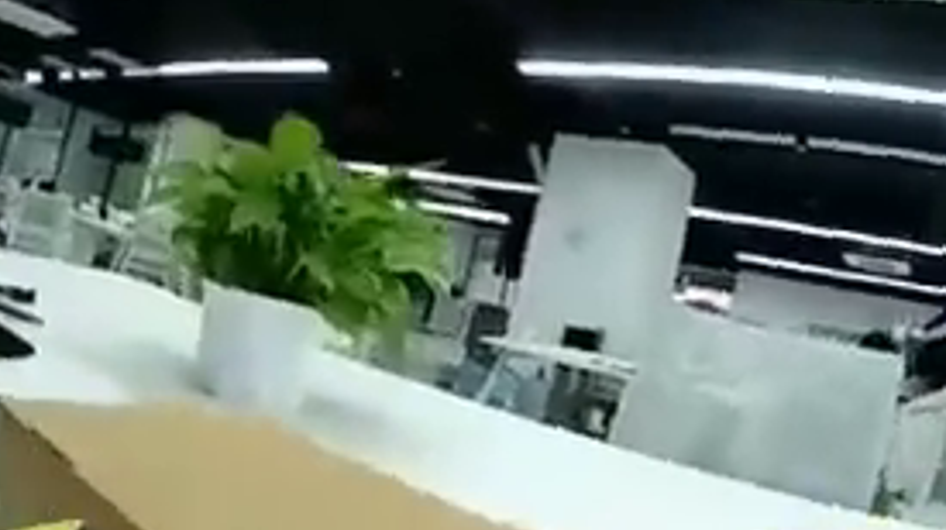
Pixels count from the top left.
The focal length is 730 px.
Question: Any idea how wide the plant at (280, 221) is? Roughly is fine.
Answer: 7in.

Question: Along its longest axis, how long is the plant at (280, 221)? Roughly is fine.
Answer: 11in.

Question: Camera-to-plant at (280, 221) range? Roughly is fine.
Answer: 30in.

